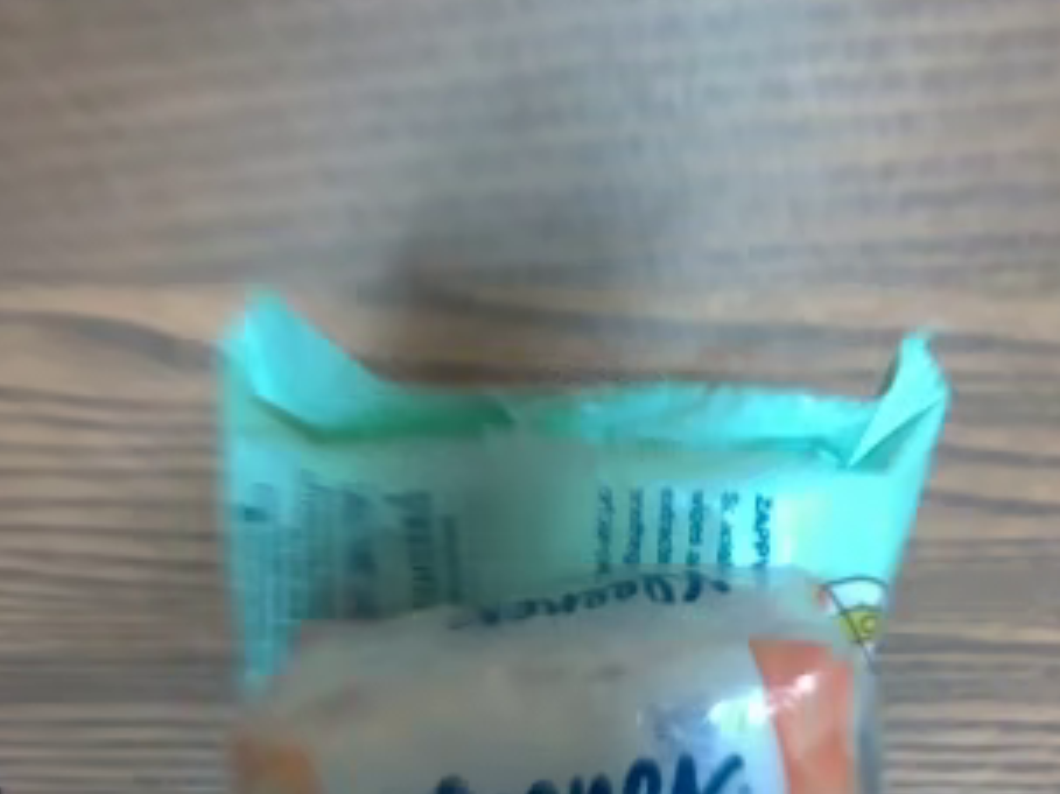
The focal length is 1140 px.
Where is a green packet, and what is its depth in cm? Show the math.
Location: (421, 498)
Opposite edges: (229, 491), (921, 491)
Size in pixels = 921 - 229 = 692 px
Actual size ≈ 7.1 cm
Distance = focal length · actual size / size in pixels = 1140 · 7.1 / 692 = 11.7 cm
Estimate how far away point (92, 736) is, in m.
0.23
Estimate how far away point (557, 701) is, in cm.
8.7
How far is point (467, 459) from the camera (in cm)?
11.1
